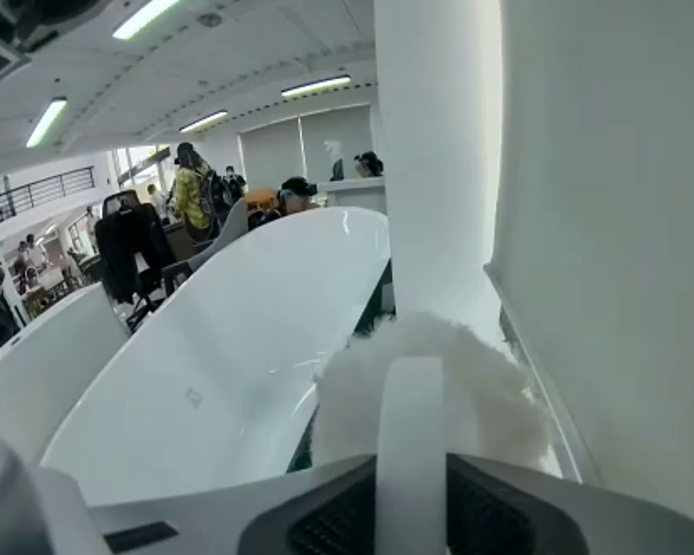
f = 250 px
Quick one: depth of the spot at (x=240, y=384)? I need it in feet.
2.8 ft from the camera.
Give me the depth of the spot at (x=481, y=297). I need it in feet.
It's about 1.3 ft away.
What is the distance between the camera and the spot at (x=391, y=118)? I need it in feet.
Depth: 1.2 ft.
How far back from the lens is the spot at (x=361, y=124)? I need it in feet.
Somewhere near 17.7 ft.
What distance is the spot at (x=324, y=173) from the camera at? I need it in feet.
The depth is 19.9 ft.
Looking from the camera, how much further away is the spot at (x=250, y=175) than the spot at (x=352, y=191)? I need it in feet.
Something like 16.8 ft.
